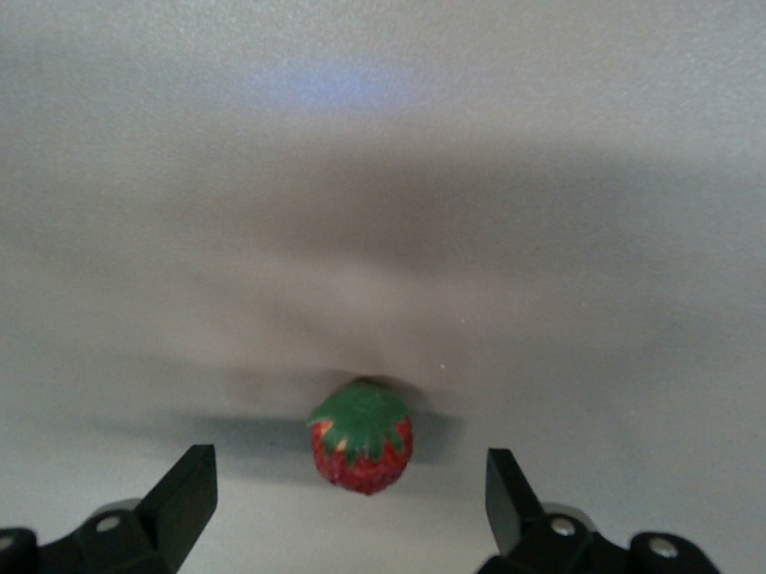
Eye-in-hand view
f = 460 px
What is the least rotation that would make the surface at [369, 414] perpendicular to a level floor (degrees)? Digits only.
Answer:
23
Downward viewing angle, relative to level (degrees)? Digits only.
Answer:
68
